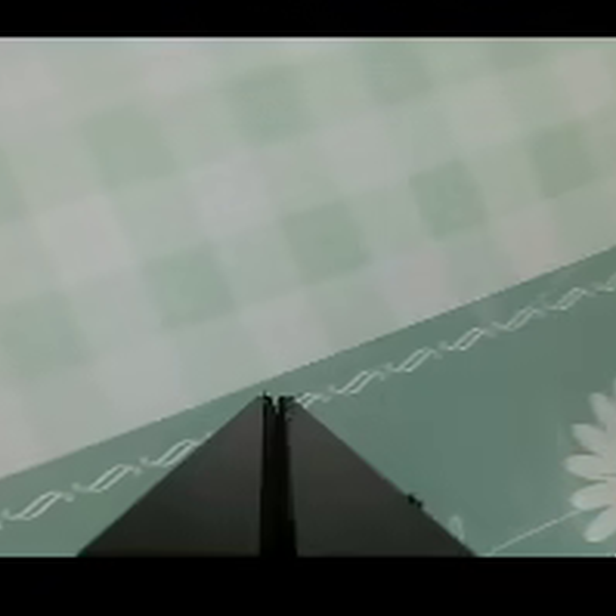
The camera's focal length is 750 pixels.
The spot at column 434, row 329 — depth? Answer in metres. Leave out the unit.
0.413
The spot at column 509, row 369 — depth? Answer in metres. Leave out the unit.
0.424
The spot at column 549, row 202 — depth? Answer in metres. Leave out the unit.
0.439
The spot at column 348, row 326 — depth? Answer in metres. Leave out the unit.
0.400
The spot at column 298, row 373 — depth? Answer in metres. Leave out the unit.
0.391
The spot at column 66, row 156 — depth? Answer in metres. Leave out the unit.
0.364
